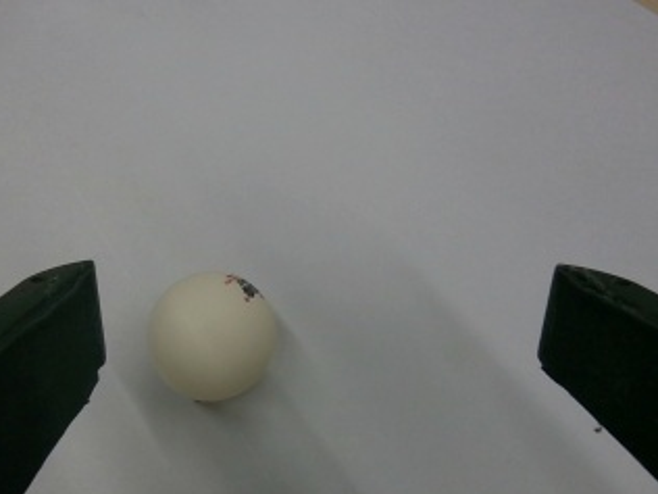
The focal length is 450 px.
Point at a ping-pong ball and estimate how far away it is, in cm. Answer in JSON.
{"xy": [213, 324], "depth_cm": 12.9}
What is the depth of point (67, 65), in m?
0.218
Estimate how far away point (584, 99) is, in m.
0.252
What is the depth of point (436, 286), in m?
0.183
